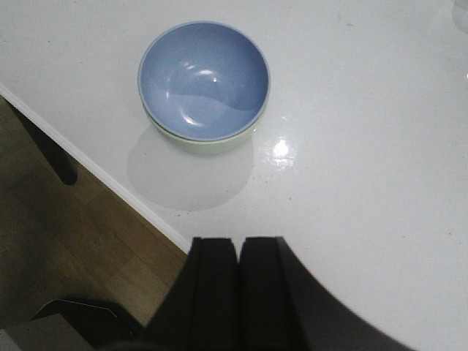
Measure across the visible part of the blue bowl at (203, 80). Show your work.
Real span ~ 13.4 cm
Edge pixels: (138, 81), (268, 81)
Apparent span = 268 - 138 = 130 px
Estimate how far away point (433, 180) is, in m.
0.406
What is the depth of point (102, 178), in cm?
39.2
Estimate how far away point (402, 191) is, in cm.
39.8
